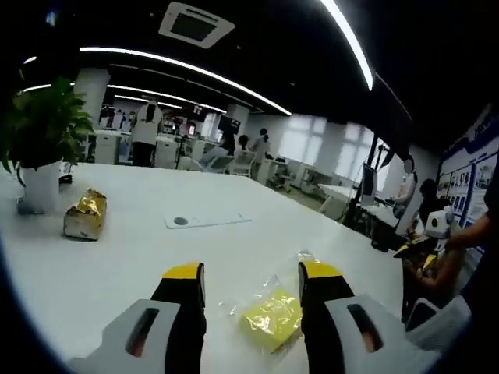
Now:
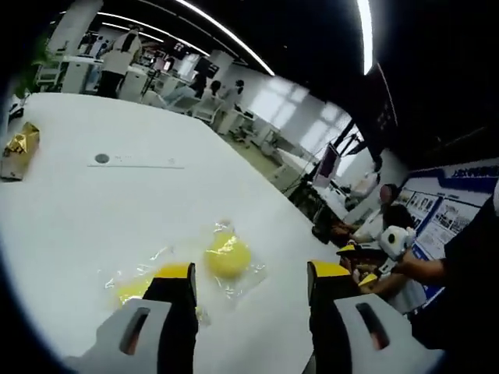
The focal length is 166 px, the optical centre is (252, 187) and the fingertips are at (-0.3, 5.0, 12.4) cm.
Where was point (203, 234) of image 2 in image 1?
[290, 265]
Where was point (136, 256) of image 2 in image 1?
[246, 288]
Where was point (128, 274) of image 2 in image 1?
[244, 303]
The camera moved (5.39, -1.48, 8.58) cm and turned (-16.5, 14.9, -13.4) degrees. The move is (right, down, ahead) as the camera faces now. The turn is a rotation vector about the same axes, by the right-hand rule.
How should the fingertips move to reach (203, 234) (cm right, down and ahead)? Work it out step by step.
In image 1: (290, 265)
Lens distortion: too large to triangulate
Estimated depth ≈ 31.2 cm
Right of the camera ≈ -10.0 cm
Down from the camera ≈ 9.5 cm
Offset = (right, down, depth) - fingertips = (-10.0, 9.5, 31.2) - (-0.3, 5.0, 12.4) = (-9.7, 4.5, 18.8) cm
Would the fingertips close on that exact spot? no
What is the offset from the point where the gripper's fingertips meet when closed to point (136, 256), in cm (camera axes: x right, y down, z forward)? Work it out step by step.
In image 1: (246, 288)
Lens distortion: too large to triangulate
Estimated depth ≈ 18.7 cm
Right of the camera ≈ -17.4 cm
Down from the camera ≈ 10.5 cm
Offset = (right, down, depth) - fingertips = (-17.4, 10.5, 18.7) - (-0.3, 5.0, 12.4) = (-17.1, 5.5, 6.3) cm
Would the fingertips close on that exact spot? no
